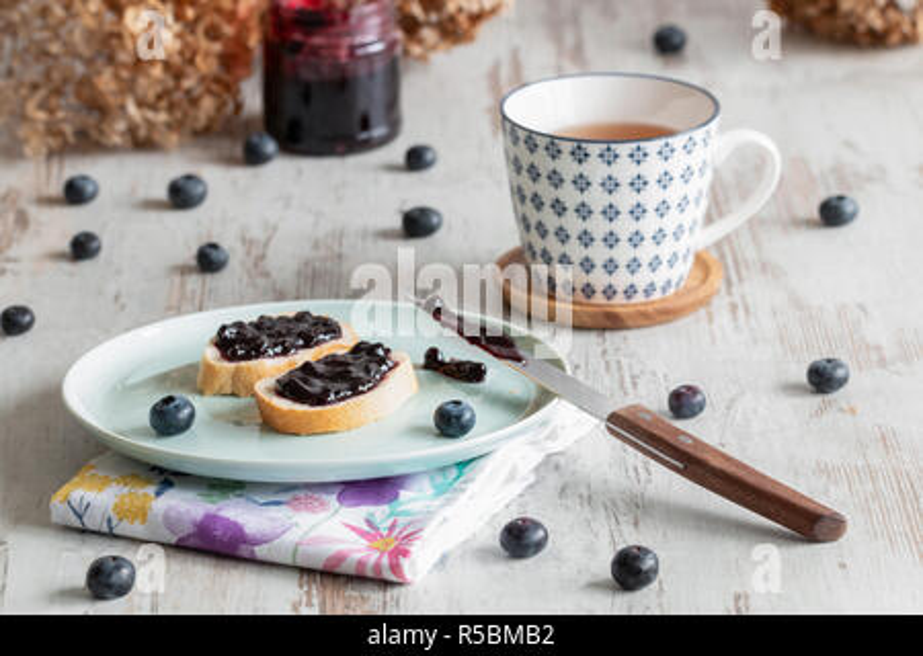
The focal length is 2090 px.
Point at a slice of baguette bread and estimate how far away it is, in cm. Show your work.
Location: (339, 411)
Endpoints: (263, 419), (417, 388)
Size in the image = √((417 - 263)² + (419 - 388)²) = 157 px
Physical size ≈ 5.6 cm
Depth = focal length × physical size / size in the image = 2090 × 5.6 / 157 = 74.5 cm
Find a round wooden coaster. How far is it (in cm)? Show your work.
Location: (620, 312)
Endpoints: (505, 300), (716, 292)
Size in the image = √((716 - 505)² + (300 - 292)²) = 211 px
Physical size ≈ 8.8 cm
Depth = focal length × physical size / size in the image = 2090 × 8.8 / 211 = 87.2 cm
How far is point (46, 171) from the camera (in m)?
1.068
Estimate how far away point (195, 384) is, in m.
0.792
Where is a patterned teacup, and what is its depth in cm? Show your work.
Location: (620, 183)
Endpoints: (507, 158), (757, 210)
Size in the image = √((757 - 507)² + (210 - 158)²) = 255 px
Physical size ≈ 10.5 cm
Depth = focal length × physical size / size in the image = 2090 × 10.5 / 255 = 86.1 cm
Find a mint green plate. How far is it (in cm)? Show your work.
Location: (294, 458)
Endpoints: (64, 400), (556, 400)
Size in the image = 556 - 64 = 492 px
Physical size ≈ 18.1 cm
Depth = focal length × physical size / size in the image = 2090 × 18.1 / 492 = 76.9 cm
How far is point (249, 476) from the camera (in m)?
0.724
